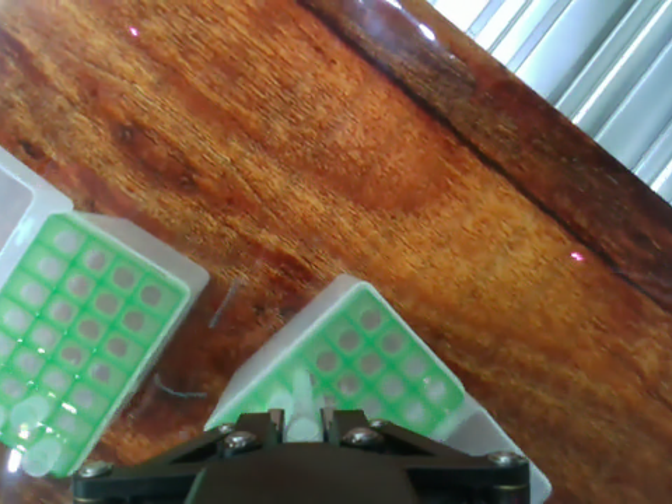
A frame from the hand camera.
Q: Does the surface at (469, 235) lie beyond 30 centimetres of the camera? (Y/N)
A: Y
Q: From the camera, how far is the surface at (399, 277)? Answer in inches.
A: 19 inches
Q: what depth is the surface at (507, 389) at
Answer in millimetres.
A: 491 millimetres
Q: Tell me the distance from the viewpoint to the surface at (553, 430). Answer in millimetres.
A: 495 millimetres
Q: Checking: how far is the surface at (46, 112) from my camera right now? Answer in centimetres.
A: 46 centimetres
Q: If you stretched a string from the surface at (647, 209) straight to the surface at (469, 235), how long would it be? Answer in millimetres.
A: 138 millimetres
